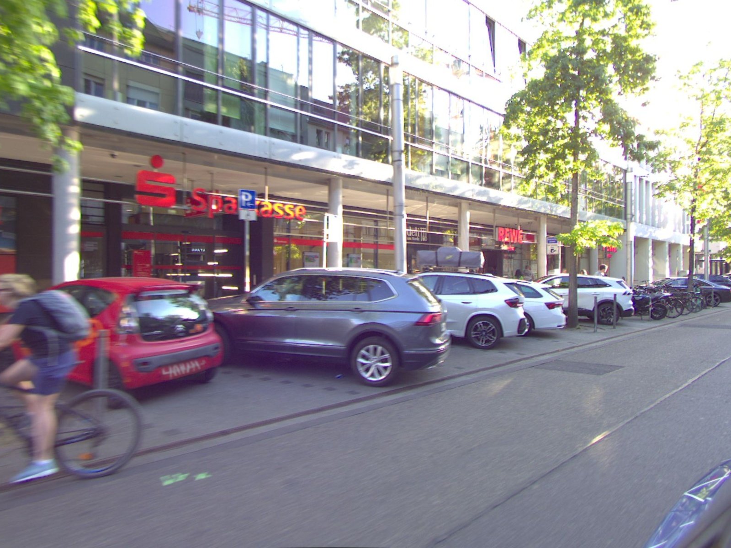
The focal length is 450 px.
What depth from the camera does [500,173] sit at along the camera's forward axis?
18.2m

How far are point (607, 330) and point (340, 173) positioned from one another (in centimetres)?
865

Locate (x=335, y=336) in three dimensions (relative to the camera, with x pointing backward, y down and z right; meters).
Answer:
(-6.75, 0.90, -0.46)

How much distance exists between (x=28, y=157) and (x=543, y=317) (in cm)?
1284

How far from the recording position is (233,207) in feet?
34.2

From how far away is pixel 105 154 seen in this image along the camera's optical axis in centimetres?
952

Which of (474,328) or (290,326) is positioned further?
(474,328)

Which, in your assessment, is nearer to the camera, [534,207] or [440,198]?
[440,198]

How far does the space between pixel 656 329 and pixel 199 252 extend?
15718 millimetres

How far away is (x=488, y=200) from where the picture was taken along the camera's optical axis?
1744cm

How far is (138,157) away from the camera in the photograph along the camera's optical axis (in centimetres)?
984

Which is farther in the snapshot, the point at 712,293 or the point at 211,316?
the point at 712,293

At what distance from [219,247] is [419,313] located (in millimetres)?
11780

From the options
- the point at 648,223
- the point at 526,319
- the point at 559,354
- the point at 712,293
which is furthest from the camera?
the point at 648,223

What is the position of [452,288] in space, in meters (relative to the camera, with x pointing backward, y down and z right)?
(-10.36, 0.31, 1.93)

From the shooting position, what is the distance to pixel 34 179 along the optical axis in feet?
32.8

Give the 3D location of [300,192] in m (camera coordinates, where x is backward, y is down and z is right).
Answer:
(-14.47, -2.54, -2.11)

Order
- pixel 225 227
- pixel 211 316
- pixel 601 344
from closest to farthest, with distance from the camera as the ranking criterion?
pixel 211 316 < pixel 601 344 < pixel 225 227

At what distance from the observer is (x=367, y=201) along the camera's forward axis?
54.2 ft

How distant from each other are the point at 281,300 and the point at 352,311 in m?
1.19

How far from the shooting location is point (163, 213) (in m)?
13.9

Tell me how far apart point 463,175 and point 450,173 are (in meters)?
1.66

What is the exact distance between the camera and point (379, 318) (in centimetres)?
661
